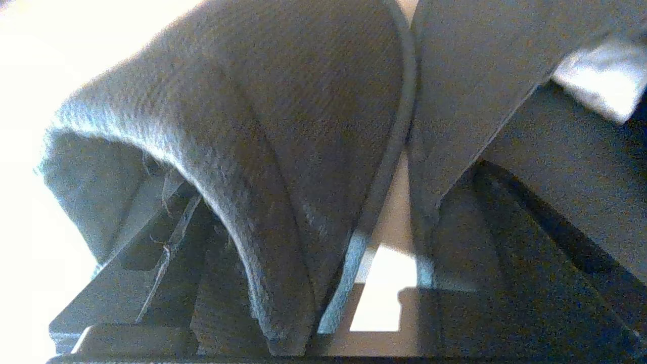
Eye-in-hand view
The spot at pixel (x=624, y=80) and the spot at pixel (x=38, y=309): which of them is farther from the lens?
spot at pixel (x=38, y=309)

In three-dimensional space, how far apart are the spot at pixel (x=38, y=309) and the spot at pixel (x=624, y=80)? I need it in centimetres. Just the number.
28.1

